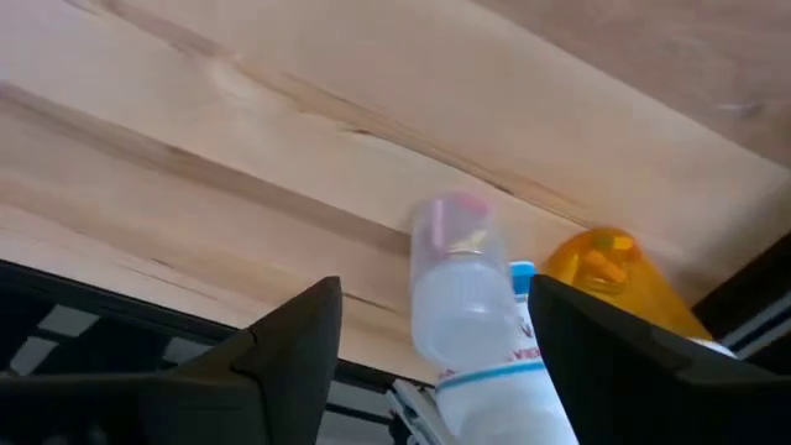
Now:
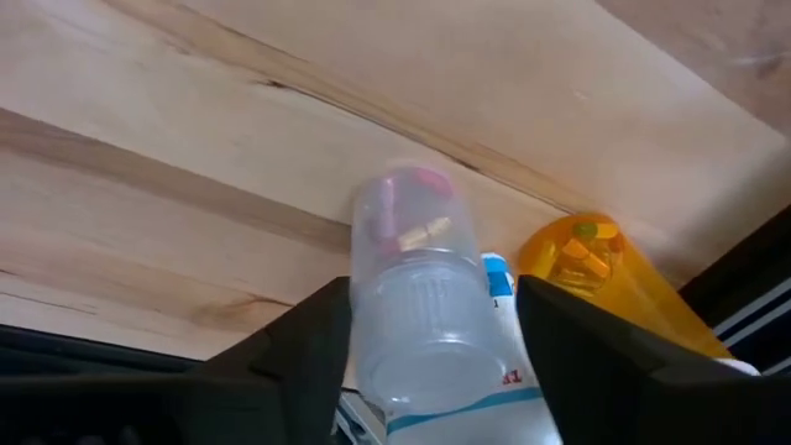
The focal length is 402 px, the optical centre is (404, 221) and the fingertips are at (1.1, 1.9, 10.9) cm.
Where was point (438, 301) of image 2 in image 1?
[475, 283]
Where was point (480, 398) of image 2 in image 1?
[502, 365]
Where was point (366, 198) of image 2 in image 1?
[422, 214]
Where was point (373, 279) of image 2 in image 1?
[428, 268]
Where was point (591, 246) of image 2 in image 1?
[610, 256]
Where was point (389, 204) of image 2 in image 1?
[439, 219]
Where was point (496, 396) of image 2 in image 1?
[515, 366]
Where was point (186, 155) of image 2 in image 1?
[295, 180]
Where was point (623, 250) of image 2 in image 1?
[638, 260]
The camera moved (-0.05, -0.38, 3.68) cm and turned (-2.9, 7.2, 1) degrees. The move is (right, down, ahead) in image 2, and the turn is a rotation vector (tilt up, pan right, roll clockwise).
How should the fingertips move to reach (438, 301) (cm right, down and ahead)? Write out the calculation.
In image 1: (475, 283)
Lens distortion: small
Corrected for the turn = (475, 283) rotated by (2.9, -7.2, -1) degrees = (424, 261)
Disparity in y = 261 - 301 = -40 px
Pixels from centre = 261 - 221 = 40 px
Depth = (focal length × move down - pixels from centre × move ahead) / disparity = (402 × (-0.38) - 40 × 3.68) / (-40) = (-152.76 - 147.2) / (-40) = -299.96 / (-40) = 7.5 cm
Right of the camera = (x - centre x) × depth / focal length = (438 - 404) × 7.5 / 402 = 0.6 cm
Down from the camera = (y - centre y) × depth / focal length = (301 - 221) × 7.5 / 402 = 1.5 cm
Offset = (right, down, depth) - fingertips = (0.6, 1.5, 7.5) - (1.1, 1.9, 10.9) = (-0.5, -0.4, -3.4) cm
Between the fingers? maybe
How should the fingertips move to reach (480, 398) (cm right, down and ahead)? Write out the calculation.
In image 1: (502, 365)
Lens distortion: small
Corrected for the turn = (502, 365) rotated by (2.9, -7.2, -1) degrees = (451, 338)
Disparity in y = 338 - 398 = -60 px
Pixels from centre = 338 - 221 = 117 px
Depth = (focal length × move down - pixels from centre × move ahead) / disparity = (402 × (-0.38) - 117 × 3.68) / (-60) = (-152.76 - 430.56) / (-60) = -583.32 / (-60) = 9.7 cm
Right of the camera = (x - centre x) × depth / focal length = (480 - 404) × 9.7 / 402 = 1.8 cm
Down from the camera = (y - centre y) × depth / focal length = (398 - 221) × 9.7 / 402 = 4.3 cm
Offset = (right, down, depth) - fingertips = (1.8, 4.3, 9.7) - (1.1, 1.9, 10.9) = (0.7, 2.4, -1.2) cm
Between the fingers? no
